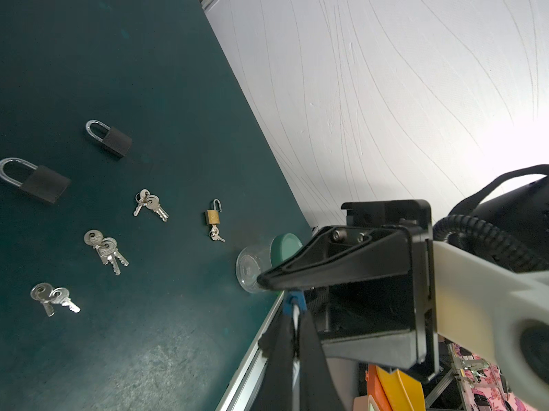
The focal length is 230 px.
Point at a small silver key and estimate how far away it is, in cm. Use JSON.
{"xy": [144, 193], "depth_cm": 33.0}
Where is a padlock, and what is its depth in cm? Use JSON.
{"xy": [46, 183], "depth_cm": 24.0}
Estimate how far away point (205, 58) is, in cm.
56.9
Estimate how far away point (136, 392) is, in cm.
25.4
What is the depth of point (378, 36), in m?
0.57
